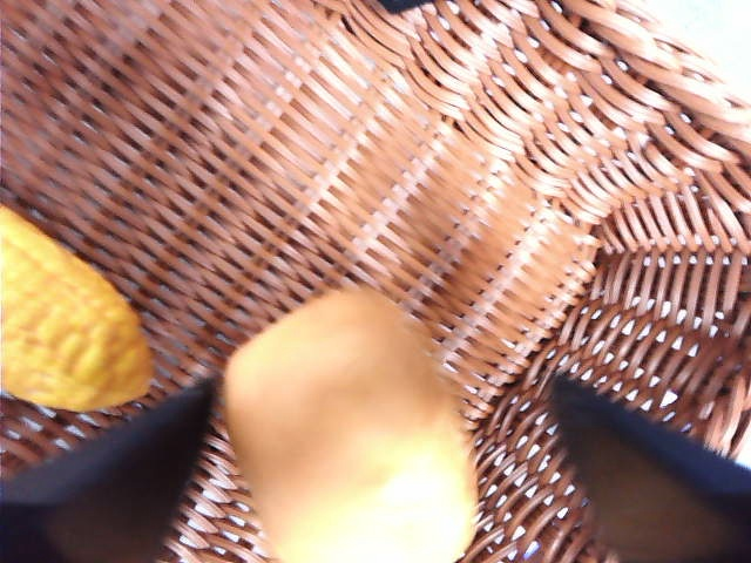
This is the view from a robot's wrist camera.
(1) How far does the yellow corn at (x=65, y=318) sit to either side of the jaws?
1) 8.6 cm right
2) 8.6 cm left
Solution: 2
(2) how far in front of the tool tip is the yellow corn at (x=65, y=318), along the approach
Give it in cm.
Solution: 1.7 cm.
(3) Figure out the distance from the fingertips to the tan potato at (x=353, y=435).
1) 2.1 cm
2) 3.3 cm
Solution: 2
